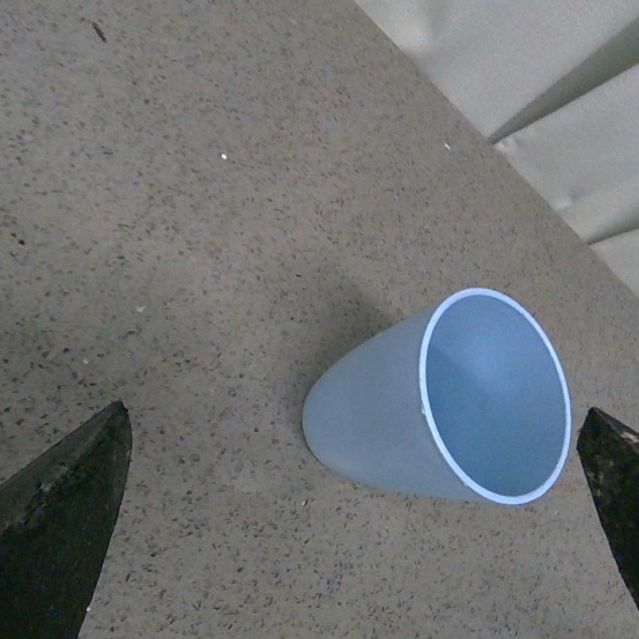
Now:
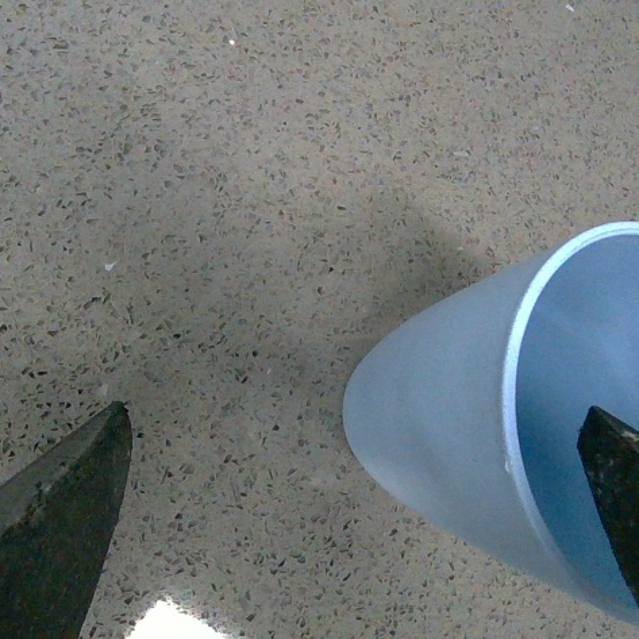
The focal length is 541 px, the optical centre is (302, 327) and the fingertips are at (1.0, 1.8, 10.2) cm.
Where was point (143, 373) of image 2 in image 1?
[164, 387]
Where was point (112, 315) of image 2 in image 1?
[142, 344]
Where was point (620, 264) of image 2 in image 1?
[478, 314]
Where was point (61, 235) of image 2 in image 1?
[107, 285]
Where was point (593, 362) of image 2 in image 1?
[468, 378]
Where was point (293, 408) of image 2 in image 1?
[268, 416]
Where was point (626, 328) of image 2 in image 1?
[484, 357]
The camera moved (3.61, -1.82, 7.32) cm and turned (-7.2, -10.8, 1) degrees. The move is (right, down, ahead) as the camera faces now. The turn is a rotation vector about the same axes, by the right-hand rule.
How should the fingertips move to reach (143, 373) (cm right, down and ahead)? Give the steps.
In image 1: (164, 387)
Lens distortion: small
With the camera's turn undone = (164, 387) rotated by (7.2, 10.8, -1) degrees = (270, 319)
Parallax in x = 270 − 143 = 127 px
Pixels from centre = 270 − 302 = -32 px
Depth = (focal length × move right − pixels from centre × move ahead) / parallax = (541 × 3.61 − (-32) × 7.32) / 127 = (1953.01 − (-234.24)) / 127 = 2187.25 / 127 = 17.2 cm
Right of the camera = (x − centre x) × depth / focal length = (143 − 302) × 17.2 / 541 = -5.1 cm
Down from the camera = (y − centre y) × depth / focal length = (373 − 327) × 17.2 / 541 = 1.5 cm
From the fingertips = (right, down, depth) − fingertips = (-5.1, 1.5, 17.2) − (1.0, 1.8, 10.2) = (-6.1, -0.3, 7.0) cm
Between the fingers? no
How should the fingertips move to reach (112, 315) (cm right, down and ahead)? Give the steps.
In image 1: (142, 344)
Lens distortion: small
With the camera's turn undone = (142, 344) rotated by (7.2, 10.8, -1) degrees = (248, 278)
Parallax in x = 248 − 112 = 136 px
Pixels from centre = 248 − 302 = -54 px
Depth = (focal length × move right − pixels from centre × move ahead) / parallax = (541 × 3.61 − (-54) × 7.32) / 136 = (1953.01 − (-395.28)) / 136 = 2348.29 / 136 = 17.3 cm
Right of the camera = (x − centre x) × depth / focal length = (112 − 302) × 17.3 / 541 = -6.1 cm
Down from the camera = (y − centre y) × depth / focal length = (315 − 327) × 17.3 / 541 = -0.4 cm
From the fingertips = (right, down, depth) − fingertips = (-6.1, -0.4, 17.3) − (1.0, 1.8, 10.2) = (-7.1, -2.2, 7.1) cm
Between the fingers? no
